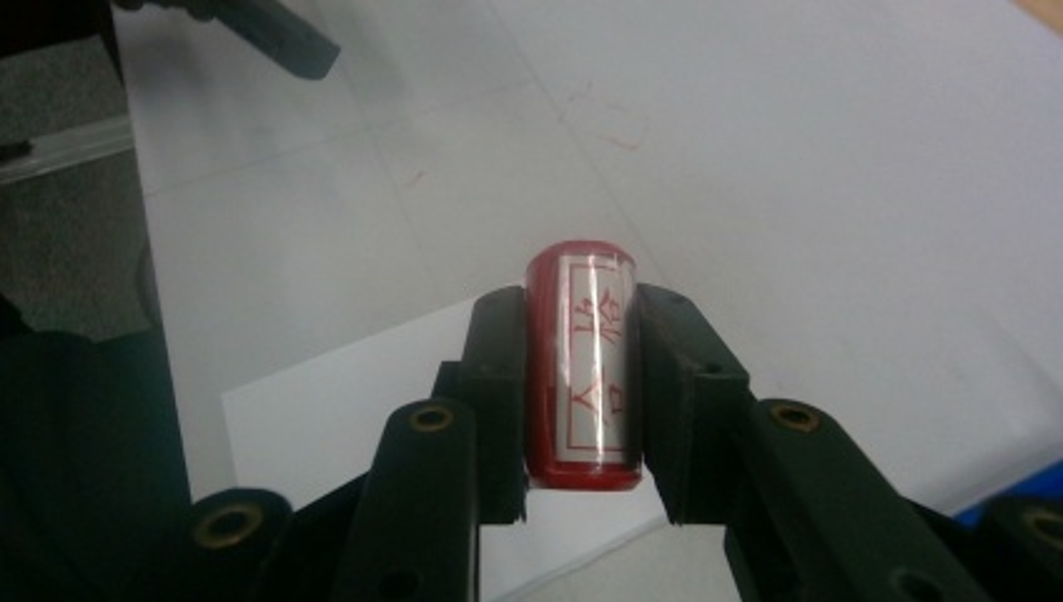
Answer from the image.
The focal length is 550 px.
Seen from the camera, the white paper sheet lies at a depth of 7.9 in.
